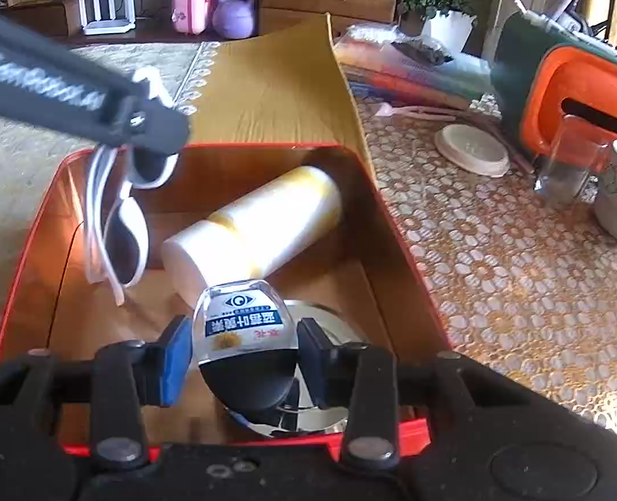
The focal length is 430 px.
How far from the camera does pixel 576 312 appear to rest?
277 millimetres

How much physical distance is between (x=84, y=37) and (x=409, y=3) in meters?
1.369

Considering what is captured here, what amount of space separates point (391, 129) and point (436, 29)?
125.5 centimetres

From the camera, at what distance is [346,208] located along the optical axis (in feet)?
0.881

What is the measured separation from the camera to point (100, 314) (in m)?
0.222

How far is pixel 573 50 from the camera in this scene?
32.0cm

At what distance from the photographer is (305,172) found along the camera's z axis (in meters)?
0.257

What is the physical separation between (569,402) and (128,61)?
1.968 feet

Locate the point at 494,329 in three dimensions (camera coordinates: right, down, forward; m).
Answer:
(0.123, 0.052, 0.259)

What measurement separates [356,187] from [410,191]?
112mm

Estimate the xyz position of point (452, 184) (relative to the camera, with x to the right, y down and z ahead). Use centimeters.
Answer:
(13.3, -5.8, 37.4)

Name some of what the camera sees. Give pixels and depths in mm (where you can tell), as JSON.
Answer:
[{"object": "shiny round metal lid", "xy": [313, 409]}, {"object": "small clear bottle", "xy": [244, 323]}, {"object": "orange-fronted holder", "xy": [588, 111], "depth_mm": 354}, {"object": "red box", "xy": [69, 256], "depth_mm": 229}]

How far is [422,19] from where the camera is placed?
1.372m

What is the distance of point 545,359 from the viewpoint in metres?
0.244

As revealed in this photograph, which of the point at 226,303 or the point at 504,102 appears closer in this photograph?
the point at 226,303

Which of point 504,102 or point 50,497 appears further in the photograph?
point 504,102

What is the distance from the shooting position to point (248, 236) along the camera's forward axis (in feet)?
0.703

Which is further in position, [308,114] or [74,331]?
[308,114]
